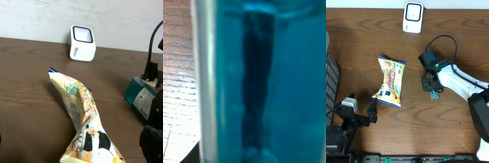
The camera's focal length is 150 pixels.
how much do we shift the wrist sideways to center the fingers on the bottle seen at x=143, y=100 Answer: Right: 16.6 cm.
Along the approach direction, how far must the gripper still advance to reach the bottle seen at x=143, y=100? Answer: 20.6 cm.
